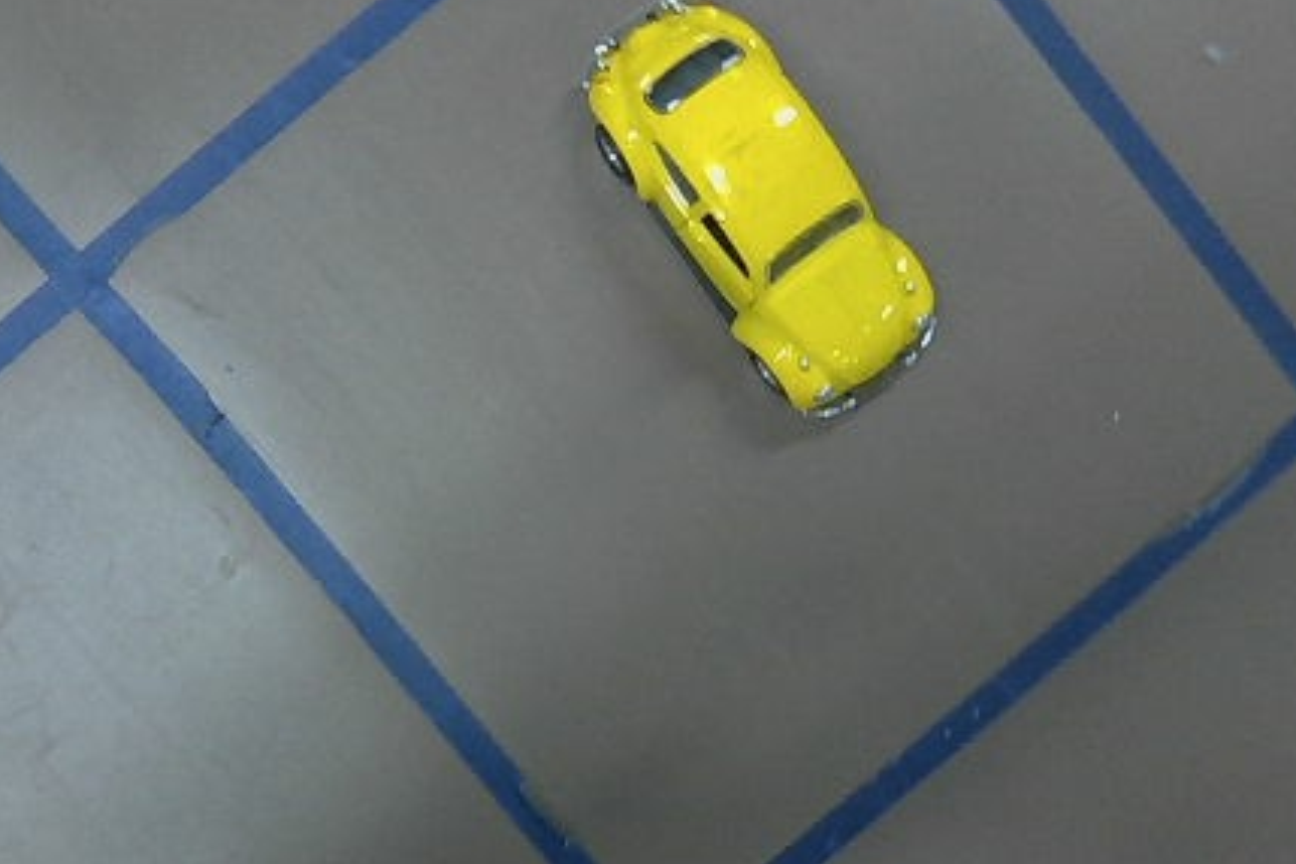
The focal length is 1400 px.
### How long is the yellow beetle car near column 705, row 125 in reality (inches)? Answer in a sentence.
At its longest, the yellow beetle car near column 705, row 125 measures roughly 4.4 inches.

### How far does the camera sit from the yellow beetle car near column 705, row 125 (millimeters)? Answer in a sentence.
Seen from the camera, the yellow beetle car near column 705, row 125 lies at a depth of 344 millimeters.

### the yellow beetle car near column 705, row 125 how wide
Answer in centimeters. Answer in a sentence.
To grasp the yellow beetle car near column 705, row 125, the gripper must open about 4.5 centimeters.

